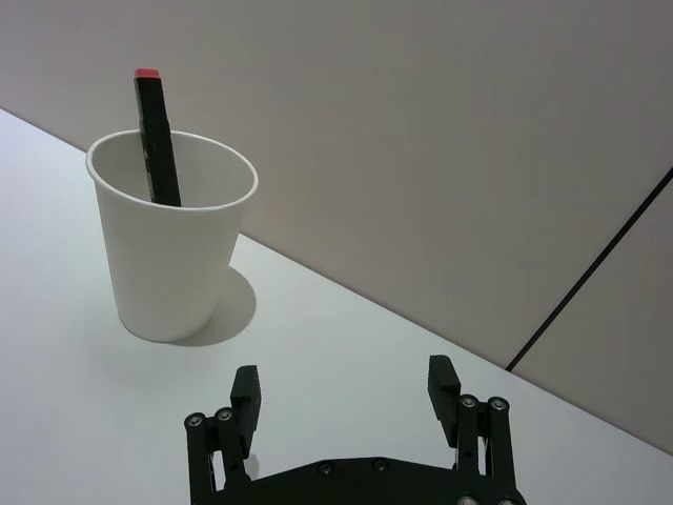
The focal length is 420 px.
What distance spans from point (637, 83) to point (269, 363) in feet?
0.880

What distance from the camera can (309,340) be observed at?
0.300 metres

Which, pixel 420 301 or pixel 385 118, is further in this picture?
pixel 420 301

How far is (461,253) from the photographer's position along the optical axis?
0.989 feet

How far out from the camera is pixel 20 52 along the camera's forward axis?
0.387 meters

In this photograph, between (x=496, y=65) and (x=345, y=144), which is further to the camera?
(x=345, y=144)

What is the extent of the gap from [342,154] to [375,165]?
27 mm

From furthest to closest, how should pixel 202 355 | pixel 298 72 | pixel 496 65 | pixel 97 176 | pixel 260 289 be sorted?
1. pixel 260 289
2. pixel 298 72
3. pixel 202 355
4. pixel 496 65
5. pixel 97 176

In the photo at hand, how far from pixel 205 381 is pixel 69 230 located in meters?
0.172

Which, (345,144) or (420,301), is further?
(420,301)

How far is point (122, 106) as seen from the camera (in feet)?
1.217

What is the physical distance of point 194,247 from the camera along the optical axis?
0.705 ft

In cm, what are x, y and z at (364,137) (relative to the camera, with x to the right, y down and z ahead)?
(2.1, -8.2, 29.3)

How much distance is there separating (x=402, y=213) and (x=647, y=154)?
14.9cm

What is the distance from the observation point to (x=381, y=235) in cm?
32.2

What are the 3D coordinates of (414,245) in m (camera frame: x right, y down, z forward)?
(0.061, -0.006, 0.314)

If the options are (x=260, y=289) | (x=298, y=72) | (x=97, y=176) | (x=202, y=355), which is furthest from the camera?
(x=260, y=289)

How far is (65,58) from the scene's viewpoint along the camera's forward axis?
0.370m

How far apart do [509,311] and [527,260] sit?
4.5 centimetres

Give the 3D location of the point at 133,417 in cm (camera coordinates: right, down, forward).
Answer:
(-11.1, 9.1, 22.7)

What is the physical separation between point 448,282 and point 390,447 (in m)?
0.127

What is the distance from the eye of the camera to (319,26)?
0.273 m

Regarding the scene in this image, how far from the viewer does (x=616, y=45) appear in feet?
0.706
